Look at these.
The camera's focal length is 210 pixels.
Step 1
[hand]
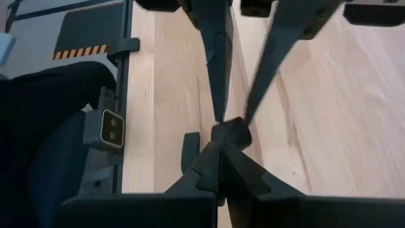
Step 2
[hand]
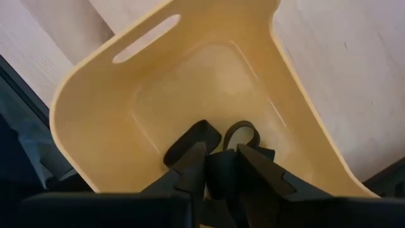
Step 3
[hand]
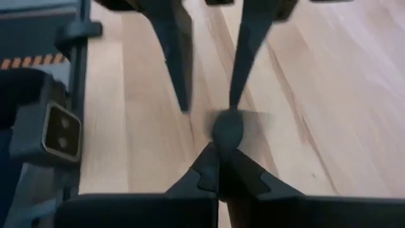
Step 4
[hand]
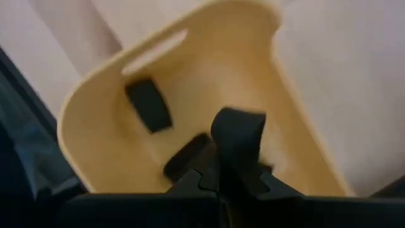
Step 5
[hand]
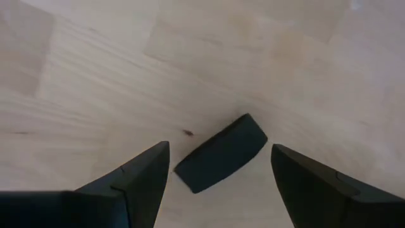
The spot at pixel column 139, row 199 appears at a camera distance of 6.7 centimeters.
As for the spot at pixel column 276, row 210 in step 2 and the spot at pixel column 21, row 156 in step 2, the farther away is the spot at pixel column 21, row 156 in step 2.
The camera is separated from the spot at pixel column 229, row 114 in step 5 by 12.9 centimeters.
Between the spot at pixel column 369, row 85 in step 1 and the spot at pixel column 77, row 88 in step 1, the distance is 78.9 centimeters.
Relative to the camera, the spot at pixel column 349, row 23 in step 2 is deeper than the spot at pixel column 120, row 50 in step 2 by 6.5 centimeters.
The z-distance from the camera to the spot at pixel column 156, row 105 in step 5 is 12.6 centimeters.
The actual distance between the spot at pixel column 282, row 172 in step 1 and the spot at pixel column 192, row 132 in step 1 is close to 12.3 centimeters.
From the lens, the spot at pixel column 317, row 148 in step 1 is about 24.5 centimeters away.
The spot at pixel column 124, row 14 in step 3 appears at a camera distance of 28.8 centimeters.
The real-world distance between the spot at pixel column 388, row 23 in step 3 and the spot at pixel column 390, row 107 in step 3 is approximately 14.1 centimeters.
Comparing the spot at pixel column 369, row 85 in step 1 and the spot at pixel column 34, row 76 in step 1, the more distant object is the spot at pixel column 34, row 76 in step 1.
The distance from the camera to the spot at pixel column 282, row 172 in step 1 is 24.2 centimeters.
